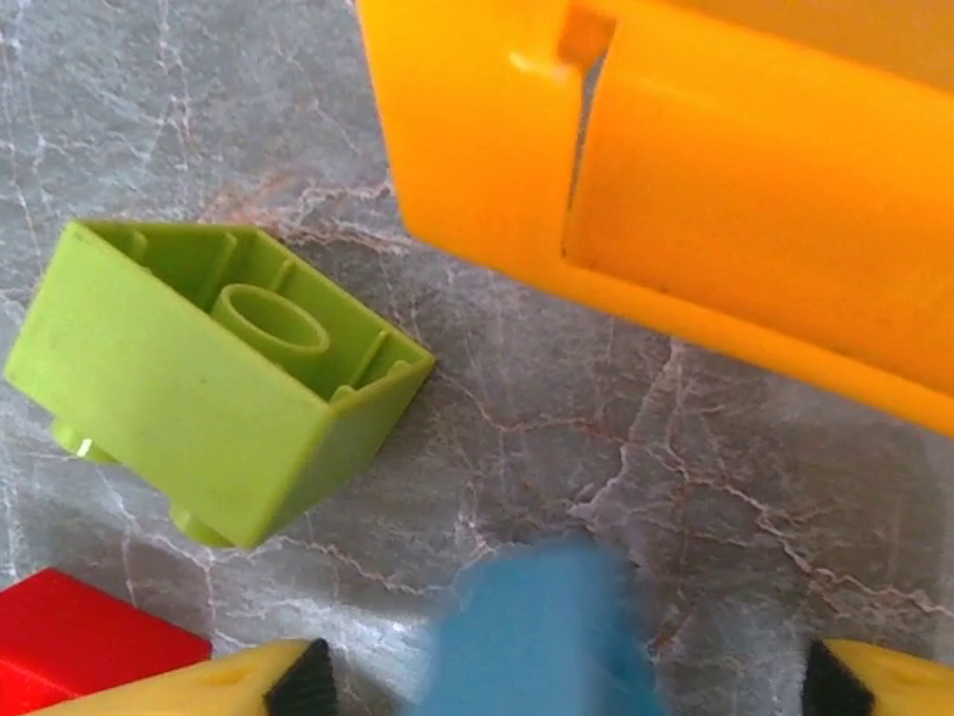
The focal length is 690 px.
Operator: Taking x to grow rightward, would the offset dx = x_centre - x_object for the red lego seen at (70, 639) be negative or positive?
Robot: positive
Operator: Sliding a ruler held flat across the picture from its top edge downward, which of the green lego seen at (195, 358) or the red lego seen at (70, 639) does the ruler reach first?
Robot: the green lego
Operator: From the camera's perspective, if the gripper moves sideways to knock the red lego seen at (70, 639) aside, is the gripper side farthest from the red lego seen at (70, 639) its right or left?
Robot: right
